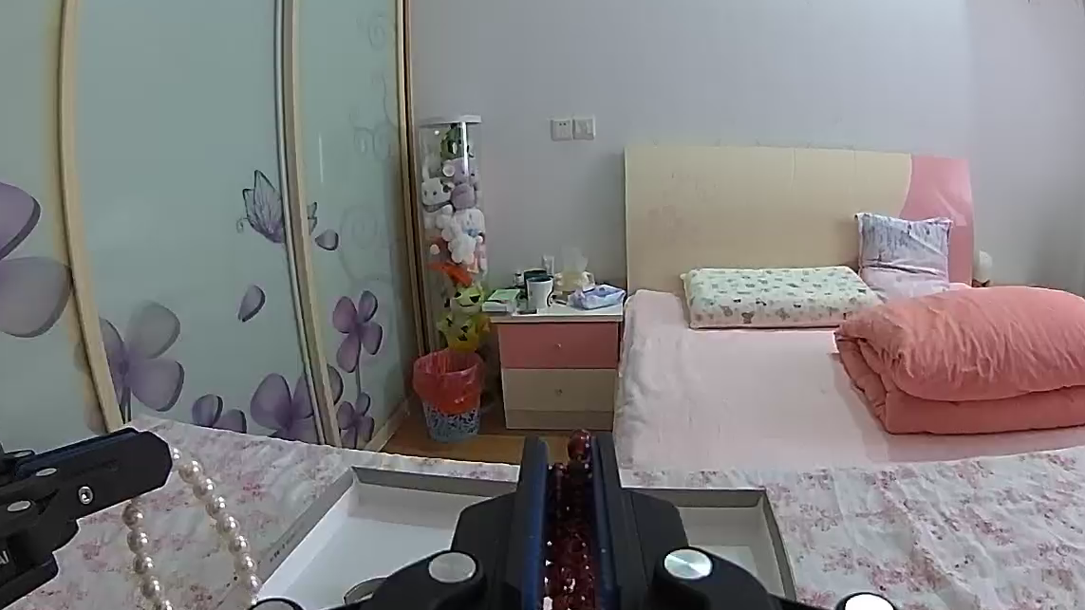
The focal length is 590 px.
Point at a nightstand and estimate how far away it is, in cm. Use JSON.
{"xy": [556, 354], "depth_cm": 209.4}
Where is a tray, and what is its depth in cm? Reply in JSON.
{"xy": [371, 521], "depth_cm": 42.4}
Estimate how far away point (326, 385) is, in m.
1.68
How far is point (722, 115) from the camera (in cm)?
216.6
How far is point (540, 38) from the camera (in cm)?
218.0
